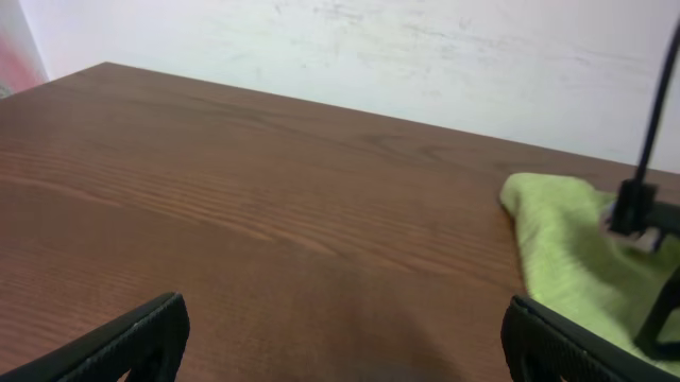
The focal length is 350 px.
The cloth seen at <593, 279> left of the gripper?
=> No
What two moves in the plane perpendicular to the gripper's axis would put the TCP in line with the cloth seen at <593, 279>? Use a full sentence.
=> To line the gripper up with the cloth seen at <593, 279> in its own frame, it should move 10 in right and 6 in down.
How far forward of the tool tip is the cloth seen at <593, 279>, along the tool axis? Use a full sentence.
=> The remaining forward travel before the fingers are even with the cloth seen at <593, 279> is 8 in.
